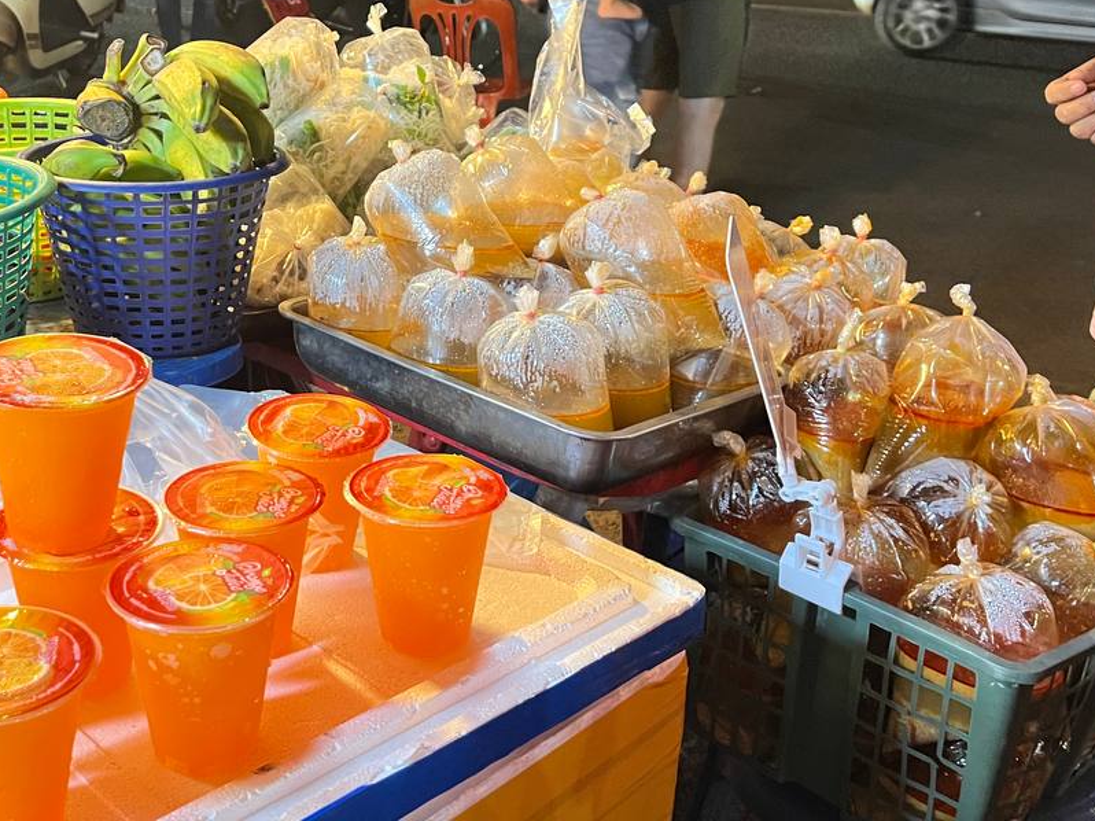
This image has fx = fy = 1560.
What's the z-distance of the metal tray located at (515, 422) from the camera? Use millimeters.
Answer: The metal tray located at (515, 422) sits about 1631 millimeters away.
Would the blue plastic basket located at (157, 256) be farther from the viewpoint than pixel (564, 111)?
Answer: nope
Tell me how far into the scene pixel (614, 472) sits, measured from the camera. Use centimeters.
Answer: It's roughly 160.2 centimeters from the lens.
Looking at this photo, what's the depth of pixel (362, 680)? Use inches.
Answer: Pixel (362, 680) sits about 49.5 inches away.
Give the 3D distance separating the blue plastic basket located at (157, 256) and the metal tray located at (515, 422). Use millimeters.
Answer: They're about 447 millimeters apart.
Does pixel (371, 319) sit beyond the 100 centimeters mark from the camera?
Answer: yep
